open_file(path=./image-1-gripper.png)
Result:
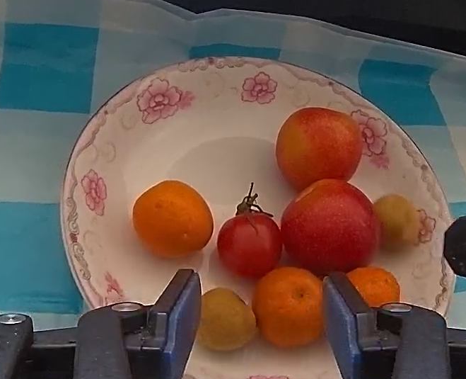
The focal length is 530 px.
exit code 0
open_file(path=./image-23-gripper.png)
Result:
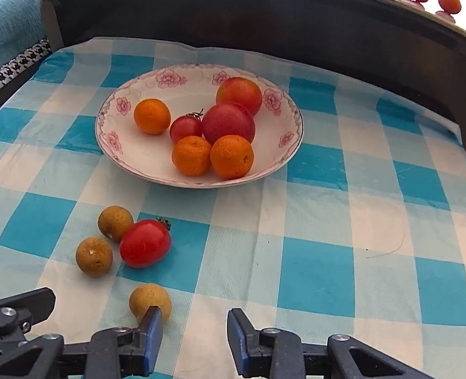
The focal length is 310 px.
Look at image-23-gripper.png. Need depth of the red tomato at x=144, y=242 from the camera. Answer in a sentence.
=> In camera coordinates, the red tomato at x=144, y=242 has a depth of 20.0 cm.
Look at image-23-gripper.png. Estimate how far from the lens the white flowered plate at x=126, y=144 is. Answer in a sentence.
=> Looking through the camera, the white flowered plate at x=126, y=144 is about 27.4 cm away.
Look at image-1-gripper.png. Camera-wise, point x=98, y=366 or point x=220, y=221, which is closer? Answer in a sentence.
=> When point x=98, y=366 and point x=220, y=221 are compared by distance to the camera, the closer is point x=98, y=366.
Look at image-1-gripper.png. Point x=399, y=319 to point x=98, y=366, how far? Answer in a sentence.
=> A string stretched from point x=399, y=319 to point x=98, y=366 would measure 6.1 cm.
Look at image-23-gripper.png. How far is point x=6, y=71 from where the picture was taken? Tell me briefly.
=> The depth of point x=6, y=71 is 32.6 cm.
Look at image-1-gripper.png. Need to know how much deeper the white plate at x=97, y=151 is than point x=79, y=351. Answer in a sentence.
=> The depth offset of the white plate at x=97, y=151 relative to point x=79, y=351 is 14.9 cm.
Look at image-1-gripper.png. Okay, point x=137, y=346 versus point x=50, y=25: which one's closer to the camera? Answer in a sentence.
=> Of point x=137, y=346 and point x=50, y=25, nearest the camera position is point x=137, y=346.
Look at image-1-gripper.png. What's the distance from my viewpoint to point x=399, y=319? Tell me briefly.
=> The camera sees point x=399, y=319 at a depth of 10.4 cm.
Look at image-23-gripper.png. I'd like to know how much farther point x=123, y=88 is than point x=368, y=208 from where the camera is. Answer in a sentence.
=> The front-to-back separation from point x=368, y=208 back to point x=123, y=88 is 4.2 cm.
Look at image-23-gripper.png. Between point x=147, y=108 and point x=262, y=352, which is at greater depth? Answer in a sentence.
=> Given point x=147, y=108 and point x=262, y=352, the farther one from the lens is point x=147, y=108.
